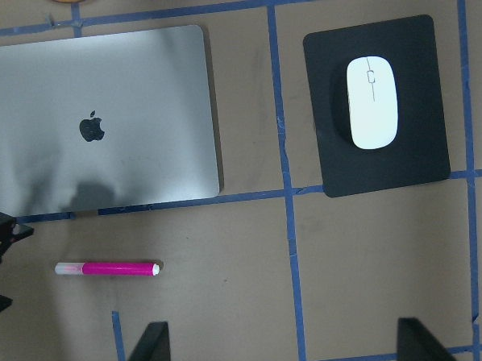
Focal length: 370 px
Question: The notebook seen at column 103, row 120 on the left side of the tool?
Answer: yes

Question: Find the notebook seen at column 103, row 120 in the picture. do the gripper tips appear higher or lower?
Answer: The gripper tips are lower in the picture.

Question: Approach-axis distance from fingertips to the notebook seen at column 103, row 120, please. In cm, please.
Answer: Close to 32.8 cm.

